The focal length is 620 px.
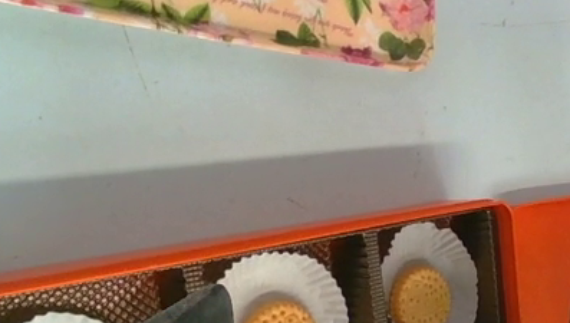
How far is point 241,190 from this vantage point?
1.199ft

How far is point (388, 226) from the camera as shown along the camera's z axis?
1.138 ft

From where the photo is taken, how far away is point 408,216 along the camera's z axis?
354 millimetres

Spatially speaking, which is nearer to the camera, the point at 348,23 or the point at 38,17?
the point at 38,17

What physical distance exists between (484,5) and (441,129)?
110 millimetres

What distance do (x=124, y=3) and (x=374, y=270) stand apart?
0.629ft

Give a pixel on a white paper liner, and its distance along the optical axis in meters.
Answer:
[300,282], 0.358 meters

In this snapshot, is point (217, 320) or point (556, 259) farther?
point (556, 259)

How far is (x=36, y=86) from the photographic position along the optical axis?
321 millimetres

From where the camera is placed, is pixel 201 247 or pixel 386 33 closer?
pixel 201 247

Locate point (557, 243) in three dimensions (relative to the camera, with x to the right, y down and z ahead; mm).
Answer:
(232, 69, 492)

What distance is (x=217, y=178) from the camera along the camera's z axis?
0.358m

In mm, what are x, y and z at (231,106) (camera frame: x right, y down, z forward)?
(-28, -30, 366)

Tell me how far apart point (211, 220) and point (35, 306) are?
0.096 metres

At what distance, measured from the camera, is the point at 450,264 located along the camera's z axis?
40.8cm

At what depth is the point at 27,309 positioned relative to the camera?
0.301 metres

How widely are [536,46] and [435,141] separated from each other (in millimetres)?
141

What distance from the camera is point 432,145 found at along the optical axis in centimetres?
43.4
